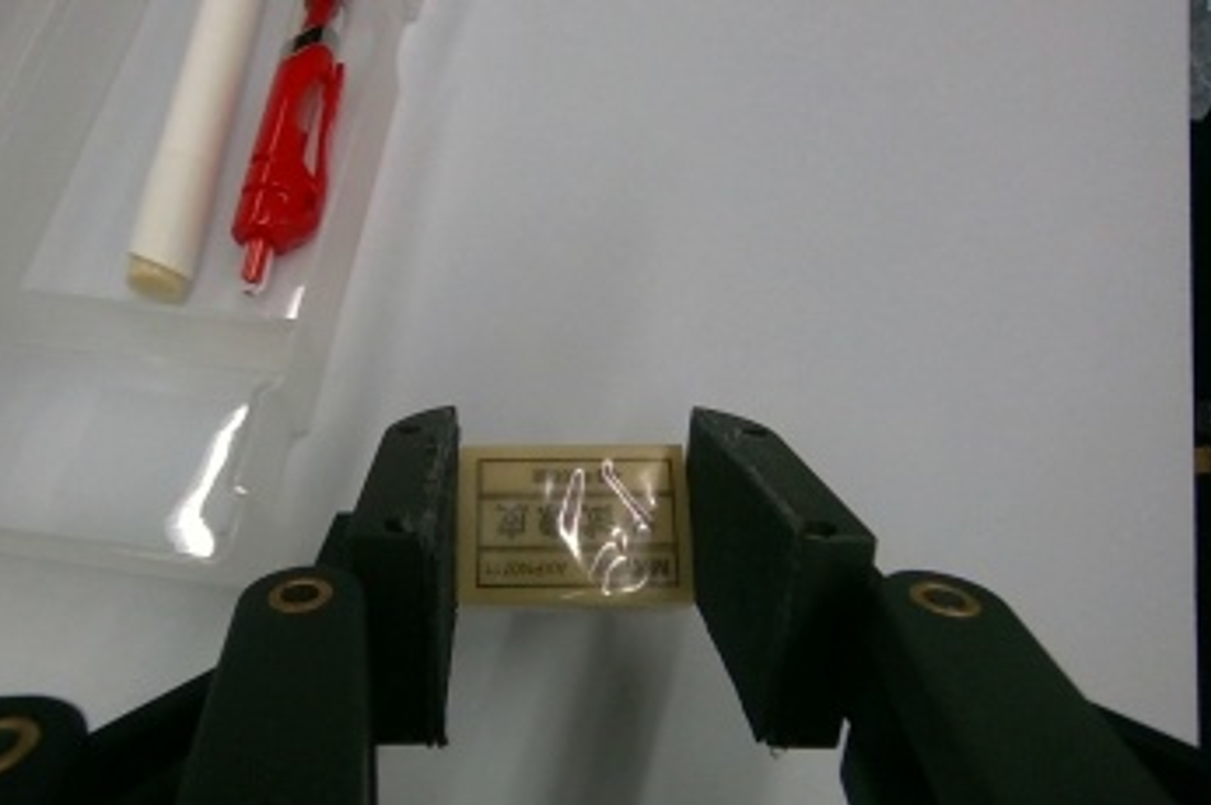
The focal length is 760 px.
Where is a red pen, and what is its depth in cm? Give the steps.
Location: (288, 148)
Edge pixels: (260, 133), (331, 153)
Apparent size = √((331 - 260)² + (153 - 133)²) = 74 px
Real size ≈ 1.5 cm
Distance from the camera = focal length × real size / apparent size = 760 × 1.5 / 74 = 15.4 cm
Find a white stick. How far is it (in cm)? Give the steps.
Location: (197, 145)
Edge pixels: (159, 138), (223, 154)
Apparent size = √((223 - 159)² + (154 - 138)²) = 66 px
Real size ≈ 1.3 cm
Distance from the camera = focal length × real size / apparent size = 760 × 1.3 / 66 = 15.0 cm
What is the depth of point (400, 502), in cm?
7.9
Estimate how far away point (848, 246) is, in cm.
15.4
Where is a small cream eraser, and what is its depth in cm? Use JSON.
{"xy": [572, 526], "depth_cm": 9.7}
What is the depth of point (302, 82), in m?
0.162
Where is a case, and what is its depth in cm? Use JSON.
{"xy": [96, 351], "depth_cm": 15.1}
